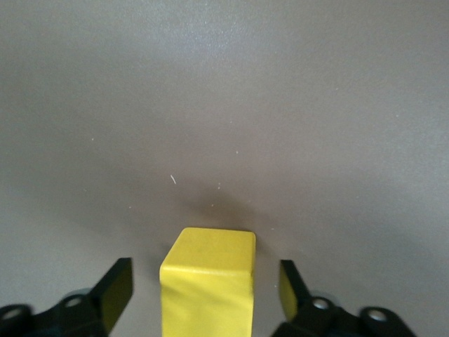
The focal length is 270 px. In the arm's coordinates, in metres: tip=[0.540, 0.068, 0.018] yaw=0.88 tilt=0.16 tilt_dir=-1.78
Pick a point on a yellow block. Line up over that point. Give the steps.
Yellow block: pixel (206, 273)
Where the gripper would land: (208, 268)
Gap right in the picture ≈ 0.005 m
Gap up in the picture ≈ 0.010 m
Picture right, in the arm's axes = (cos(yaw), sin(yaw)) = (cos(0.88), sin(0.88)) = (0.637, 0.771)
Picture up, in the arm's axes = (-sin(yaw), cos(yaw)) = (-0.771, 0.637)
Move = gap right × picture right + gap up × picture up = 0.005 × (0.637, 0.771) + 0.010 × (-0.771, 0.637) = (-0.005, 0.010) m
Target = tip + move = (0.540, 0.068) + (-0.005, 0.010) = (0.535, 0.078) m
Distance to move = √((-0.005)² + 0.010²) = 0.011 m
Lined up to begin with (within 0.02 m)? 0.011 < 0.02, so yes
